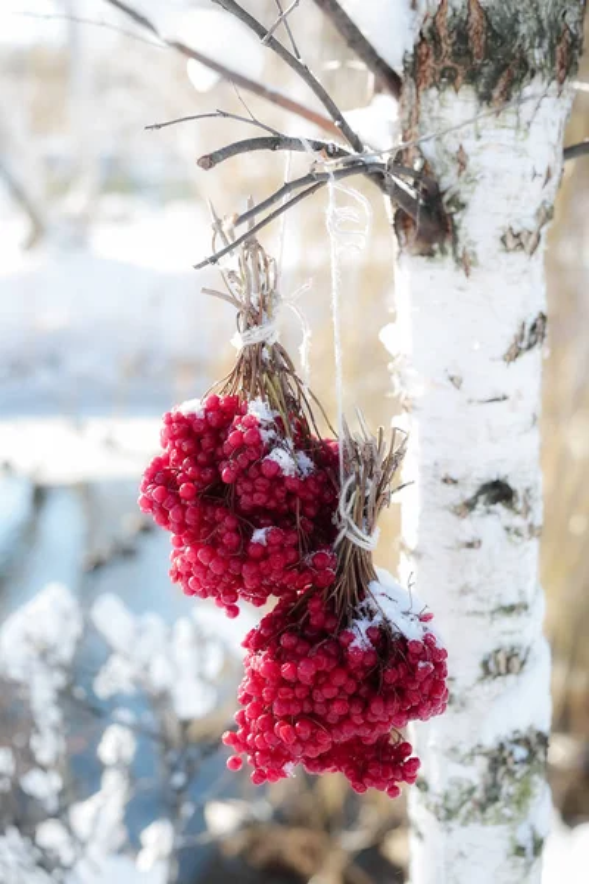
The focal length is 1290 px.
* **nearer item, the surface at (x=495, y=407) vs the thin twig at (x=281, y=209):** The thin twig at (x=281, y=209).
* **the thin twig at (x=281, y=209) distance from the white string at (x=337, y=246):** 6.0 centimetres.
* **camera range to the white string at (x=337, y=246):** 80.9 centimetres.
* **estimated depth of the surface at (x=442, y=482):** 91.9 centimetres.
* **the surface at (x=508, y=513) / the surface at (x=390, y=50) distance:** 33.3 centimetres.
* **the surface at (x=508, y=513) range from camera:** 92.6 centimetres.
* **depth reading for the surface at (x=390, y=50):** 86.6 centimetres.
